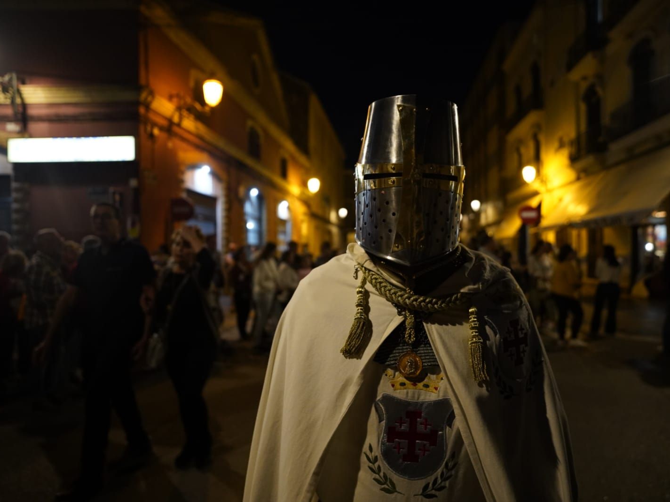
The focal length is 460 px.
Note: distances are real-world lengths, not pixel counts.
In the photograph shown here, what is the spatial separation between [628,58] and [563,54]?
5.41 metres

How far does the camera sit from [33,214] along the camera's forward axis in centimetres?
1103

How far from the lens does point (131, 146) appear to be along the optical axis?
436 inches

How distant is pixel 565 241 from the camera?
18530 mm

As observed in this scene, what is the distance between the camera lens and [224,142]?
16.3 m

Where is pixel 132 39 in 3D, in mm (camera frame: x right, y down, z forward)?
(-4842, -5071, 11123)

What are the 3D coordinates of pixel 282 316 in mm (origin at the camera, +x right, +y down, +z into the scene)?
(-202, 254, 1795)

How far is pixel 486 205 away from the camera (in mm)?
35585

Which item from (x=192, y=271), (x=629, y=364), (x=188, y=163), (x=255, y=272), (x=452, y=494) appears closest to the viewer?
(x=452, y=494)

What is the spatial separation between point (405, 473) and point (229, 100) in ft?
58.0

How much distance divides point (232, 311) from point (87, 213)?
4.44 meters

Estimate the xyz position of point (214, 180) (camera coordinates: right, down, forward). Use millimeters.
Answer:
(-4205, -2474, 16121)

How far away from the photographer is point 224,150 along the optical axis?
53.8 feet

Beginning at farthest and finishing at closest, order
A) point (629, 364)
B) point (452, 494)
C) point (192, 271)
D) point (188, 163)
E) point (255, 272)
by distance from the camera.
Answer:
point (188, 163) > point (255, 272) > point (629, 364) > point (192, 271) > point (452, 494)

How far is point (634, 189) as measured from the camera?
1224cm

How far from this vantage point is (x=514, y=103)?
26653 mm

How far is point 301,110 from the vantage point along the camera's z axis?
33.2 m

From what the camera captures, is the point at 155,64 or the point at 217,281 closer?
the point at 217,281

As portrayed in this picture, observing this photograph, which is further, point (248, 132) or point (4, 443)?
point (248, 132)

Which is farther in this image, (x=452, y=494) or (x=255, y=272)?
(x=255, y=272)

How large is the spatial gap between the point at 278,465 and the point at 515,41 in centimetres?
2804

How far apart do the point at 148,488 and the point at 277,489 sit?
240 centimetres

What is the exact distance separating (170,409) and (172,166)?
9.10m
